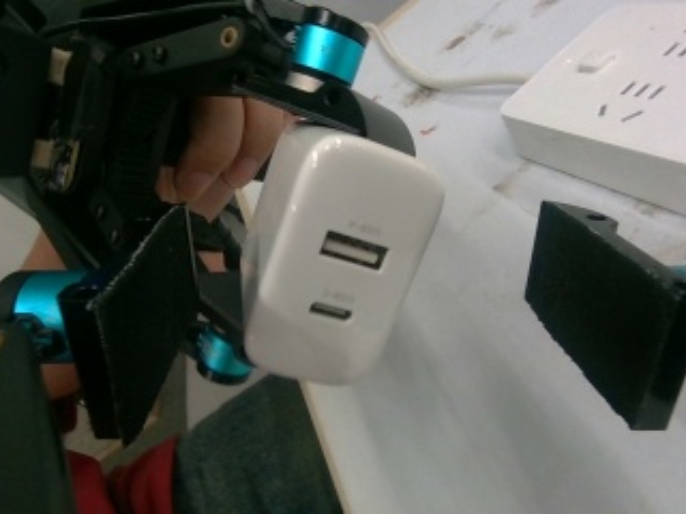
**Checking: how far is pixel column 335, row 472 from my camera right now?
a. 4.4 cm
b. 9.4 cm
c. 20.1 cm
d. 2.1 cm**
c

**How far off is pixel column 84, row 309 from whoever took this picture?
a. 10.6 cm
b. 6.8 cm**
b

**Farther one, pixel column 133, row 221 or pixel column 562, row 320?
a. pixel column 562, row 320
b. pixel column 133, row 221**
b

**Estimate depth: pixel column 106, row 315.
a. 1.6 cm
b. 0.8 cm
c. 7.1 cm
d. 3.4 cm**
c

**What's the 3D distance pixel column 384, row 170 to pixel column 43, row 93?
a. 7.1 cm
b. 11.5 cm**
b

